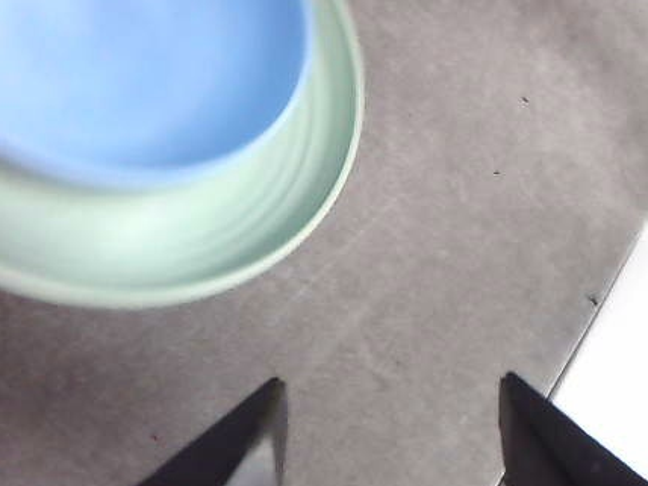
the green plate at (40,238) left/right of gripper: left
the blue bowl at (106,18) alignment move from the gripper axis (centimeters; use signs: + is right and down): (-11, -5)
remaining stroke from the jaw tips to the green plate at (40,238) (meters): 0.13
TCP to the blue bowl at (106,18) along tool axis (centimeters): 18
